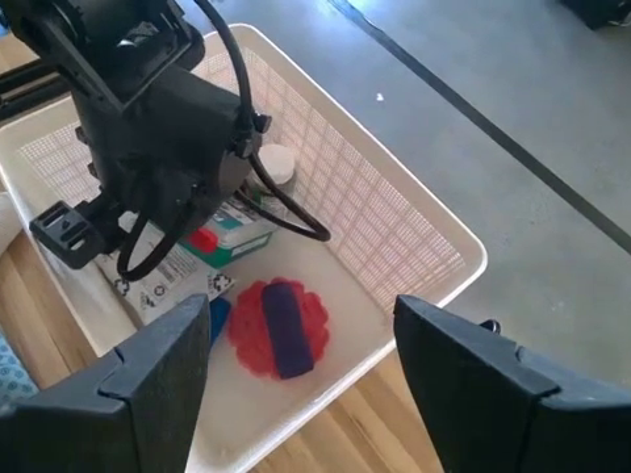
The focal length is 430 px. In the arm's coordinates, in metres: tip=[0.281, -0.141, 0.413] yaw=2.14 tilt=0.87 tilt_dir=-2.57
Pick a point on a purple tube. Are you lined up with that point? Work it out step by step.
Purple tube: pixel (284, 327)
Spot straight below the gripper: (278, 439)
Gap right in the image ≈ 0.008 m
Gap up in the image ≈ 0.112 m
Image right, in the arm's axes = (cos(yaw), sin(yaw)) = (cos(2.14), sin(2.14)) = (-0.539, 0.842)
Image up, in the arm's axes = (-sin(yaw), cos(yaw)) = (-0.842, -0.539)
Move = gap right * image right + gap up * image up = 0.008 * (-0.539, 0.842) + 0.112 * (-0.842, -0.539) = (-0.099, -0.054) m
Goal = tip + move = (0.281, -0.141) + (-0.099, -0.054) = (0.182, -0.195) m
Distance to move = sqrt((-0.099)^2 + (-0.054)^2) = 0.113 m
Lined up (within 0.02 m)? 0.113 >= 0.02, so no
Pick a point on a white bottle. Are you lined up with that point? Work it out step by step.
White bottle: pixel (276, 163)
Spot straight below the gripper: (278, 439)
Gap right in the image ≈ -0.001 m
Gap up in the image ≈ 0.292 m
Image right, in the arm's axes = (cos(yaw), sin(yaw)) = (cos(2.14), sin(2.14)) = (-0.539, 0.842)
Image up, in the arm's axes = (-sin(yaw), cos(yaw)) = (-0.842, -0.539)
Move = gap right * image right + gap up * image up = -0.001 * (-0.539, 0.842) + 0.292 * (-0.842, -0.539) = (-0.245, -0.158) m
Goal = tip + move = (0.281, -0.141) + (-0.245, -0.158) = (0.036, -0.299) m
Distance to move = sqrt((-0.245)^2 + (-0.158)^2) = 0.292 m
Lined up (within 0.02 m)? 0.292 >= 0.02, so no
